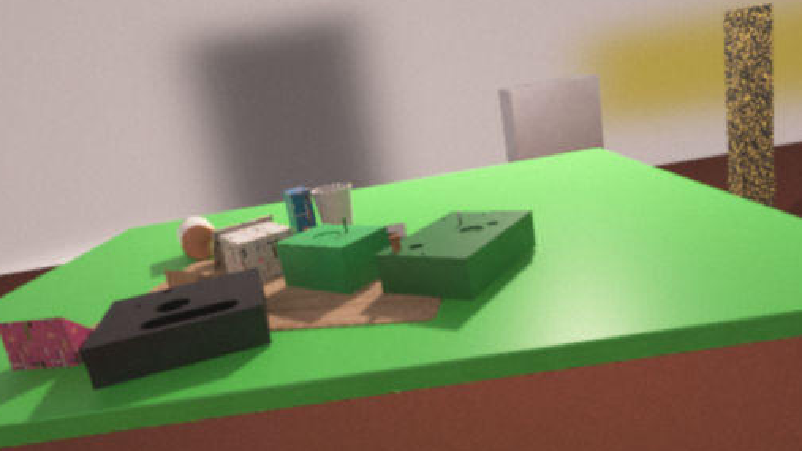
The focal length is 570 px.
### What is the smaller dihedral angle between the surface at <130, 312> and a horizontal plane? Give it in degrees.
0

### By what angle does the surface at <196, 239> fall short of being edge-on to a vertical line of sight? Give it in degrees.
0

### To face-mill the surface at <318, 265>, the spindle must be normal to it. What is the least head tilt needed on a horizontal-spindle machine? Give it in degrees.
0

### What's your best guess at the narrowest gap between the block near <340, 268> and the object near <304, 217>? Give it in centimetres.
12.1

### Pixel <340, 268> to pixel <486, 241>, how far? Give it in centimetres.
19.9

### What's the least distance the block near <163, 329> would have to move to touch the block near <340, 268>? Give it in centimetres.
4.6

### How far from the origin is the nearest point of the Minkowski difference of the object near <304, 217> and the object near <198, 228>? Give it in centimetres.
15.5

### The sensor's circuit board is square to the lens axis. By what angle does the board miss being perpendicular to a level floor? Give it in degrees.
14

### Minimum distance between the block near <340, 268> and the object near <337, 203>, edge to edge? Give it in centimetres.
11.7

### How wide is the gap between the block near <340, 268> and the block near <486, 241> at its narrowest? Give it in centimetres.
3.7

